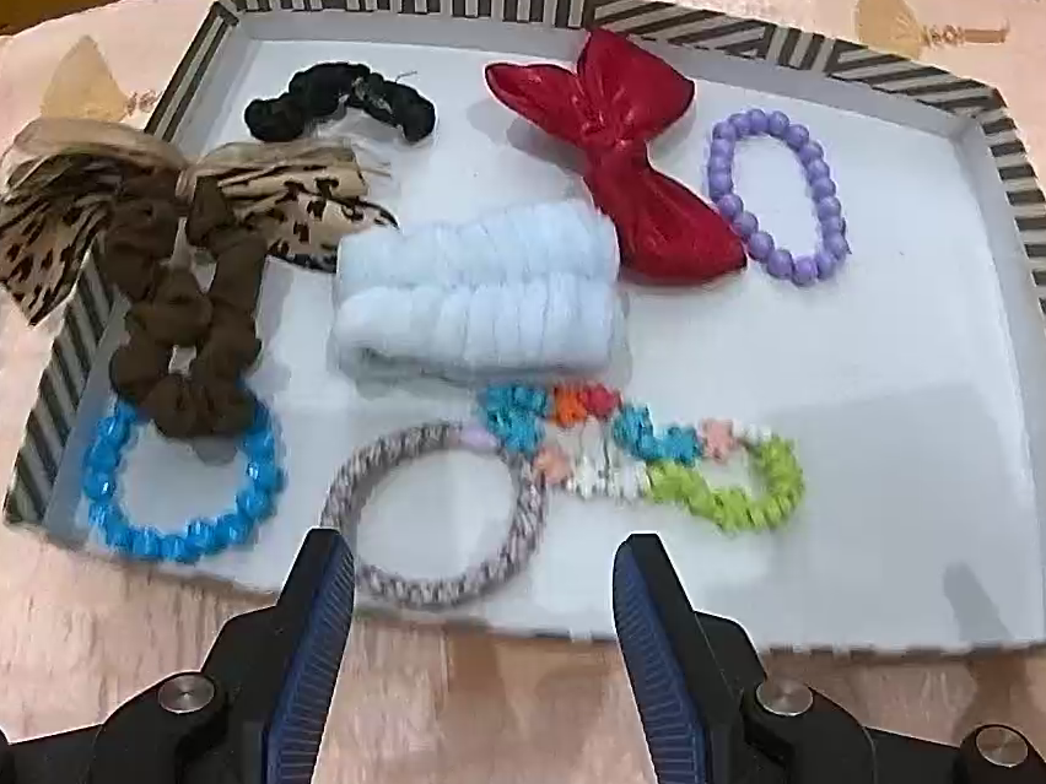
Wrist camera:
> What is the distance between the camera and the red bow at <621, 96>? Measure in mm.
Approximately 257 mm.
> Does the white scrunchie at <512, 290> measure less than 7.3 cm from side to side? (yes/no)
Yes.
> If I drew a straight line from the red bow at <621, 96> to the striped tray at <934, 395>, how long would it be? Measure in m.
Approximately 0.154 m.
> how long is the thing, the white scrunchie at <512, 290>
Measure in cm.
Approximately 7.7 cm.
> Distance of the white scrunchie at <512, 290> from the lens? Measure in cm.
Approximately 20.2 cm.
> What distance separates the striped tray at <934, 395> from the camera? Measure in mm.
Approximately 229 mm.
